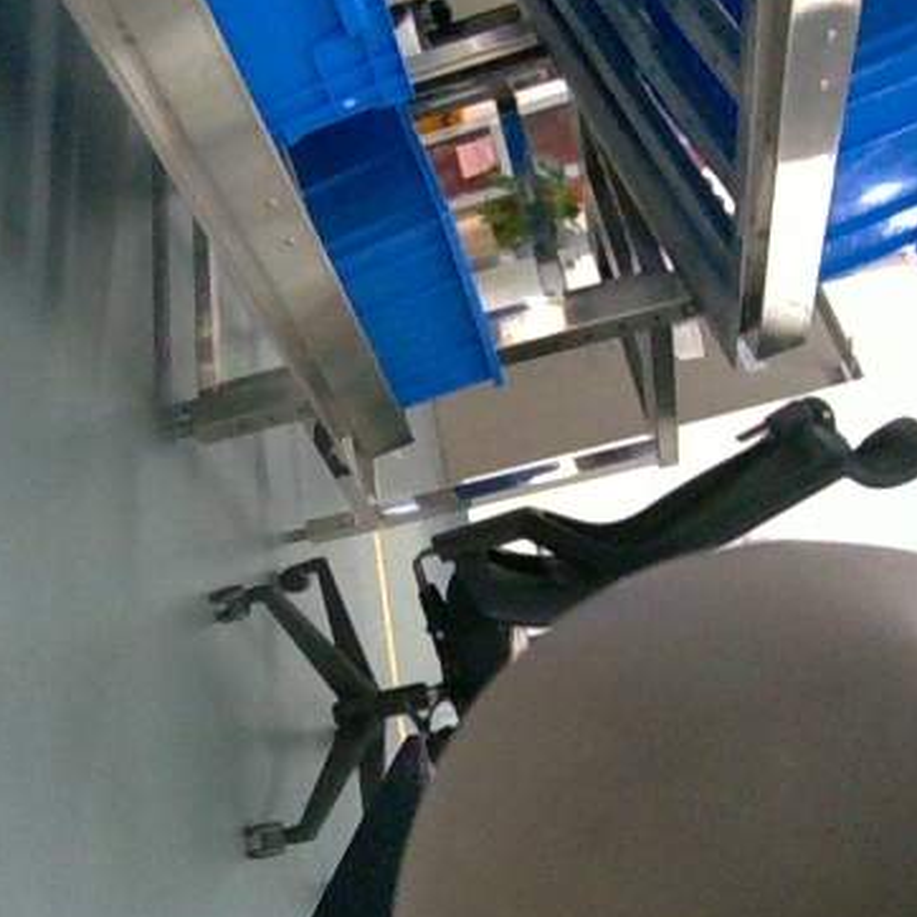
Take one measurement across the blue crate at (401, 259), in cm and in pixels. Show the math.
Real size ~ 14.5 cm
Edges: (344, 283), (456, 236)
Apparent size = sqrt((456 - 344)**2 + (283 - 236)**2) = 121 px
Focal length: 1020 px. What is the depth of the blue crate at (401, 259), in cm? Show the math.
Distance from the camera = focal length * real size / apparent size = 1020 * 14.5 / 121 = 122.2 cm
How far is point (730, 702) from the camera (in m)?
0.08
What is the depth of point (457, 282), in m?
1.26
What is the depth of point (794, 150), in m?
1.08
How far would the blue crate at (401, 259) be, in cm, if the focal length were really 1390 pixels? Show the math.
Distance from the camera = focal length * real size / apparent size = 1390 * 14.5 / 121 = 166.6 cm
